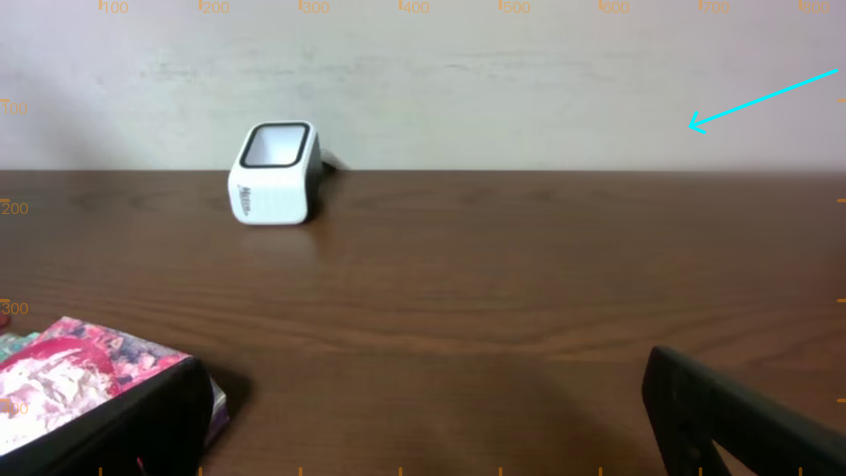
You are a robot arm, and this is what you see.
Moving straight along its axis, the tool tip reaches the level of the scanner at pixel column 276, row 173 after 14.8in.
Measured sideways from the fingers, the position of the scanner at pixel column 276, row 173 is 6.2in to the left.
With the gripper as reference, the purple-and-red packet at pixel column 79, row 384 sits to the left.
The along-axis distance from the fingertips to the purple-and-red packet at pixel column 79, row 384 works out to 3.9in.
